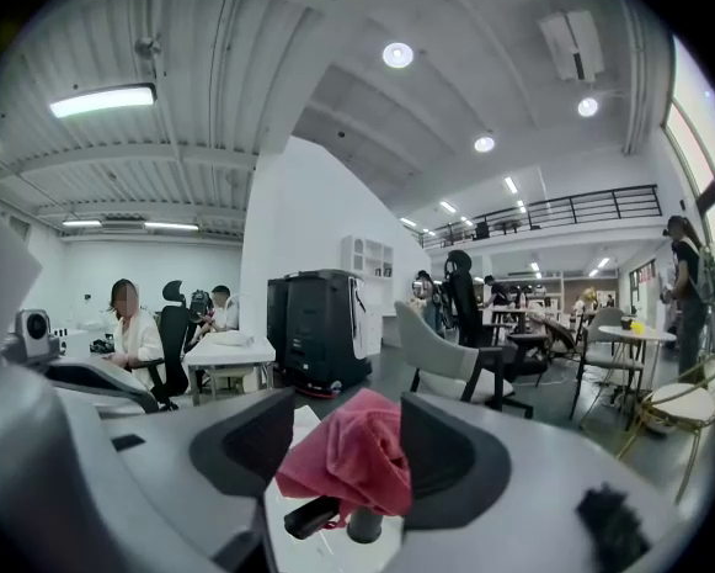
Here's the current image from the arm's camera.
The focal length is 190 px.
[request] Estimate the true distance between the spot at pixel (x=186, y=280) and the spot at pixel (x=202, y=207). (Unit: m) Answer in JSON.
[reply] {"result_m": 1.72}
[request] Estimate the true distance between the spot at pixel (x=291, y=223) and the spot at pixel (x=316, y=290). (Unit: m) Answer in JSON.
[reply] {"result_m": 1.47}
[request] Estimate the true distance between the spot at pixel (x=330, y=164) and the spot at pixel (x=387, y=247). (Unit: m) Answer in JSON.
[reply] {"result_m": 1.81}
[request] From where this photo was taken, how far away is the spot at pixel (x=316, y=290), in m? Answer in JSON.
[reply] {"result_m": 1.42}
